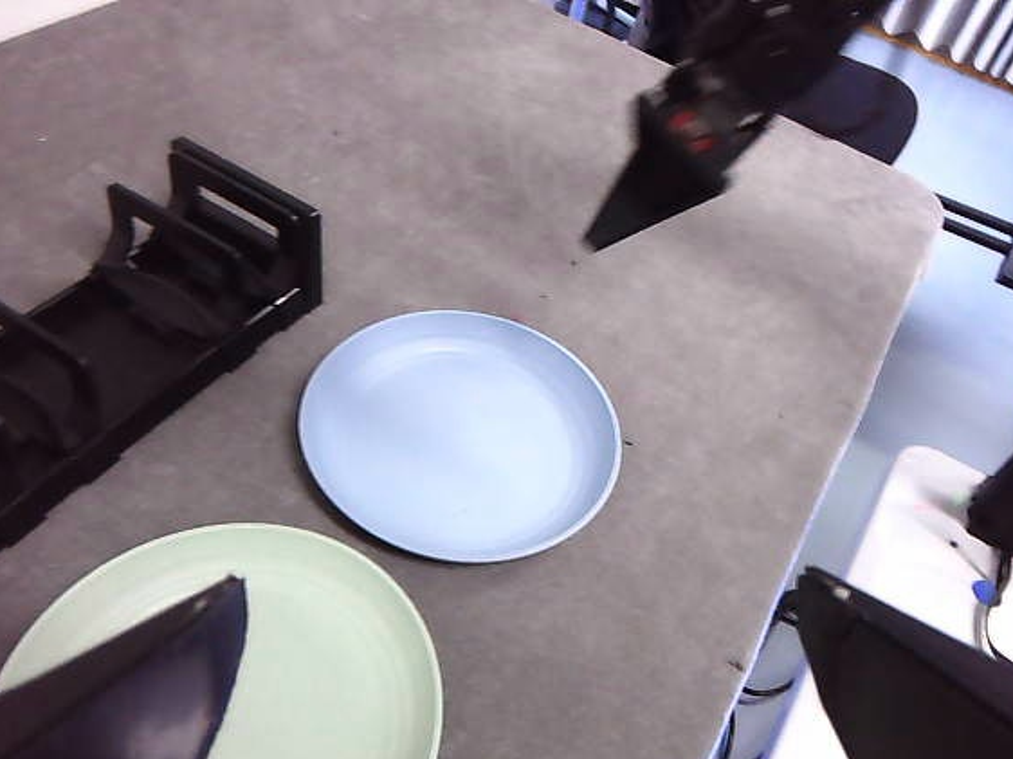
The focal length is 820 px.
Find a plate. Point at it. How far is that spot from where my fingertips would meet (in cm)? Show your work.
Where the fingertips would meet: at (523, 599), depth ≈ 13.3 cm
Plate: at (456, 431), depth ≈ 53.5 cm
Forward = object depth - fingertip depth = 53.5 - 13.3 = 40.2 cm
Right of the fingertips ≈ -4.4 cm
Down from the fingertips ≈ -2.8 cm
Distance = √(forward² + right² + down²) = √(40.2² + (-4.4)² + (-2.8)²) = 40.5 cm
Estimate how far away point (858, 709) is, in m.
0.087
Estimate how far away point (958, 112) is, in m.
2.866
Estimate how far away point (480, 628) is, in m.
0.453
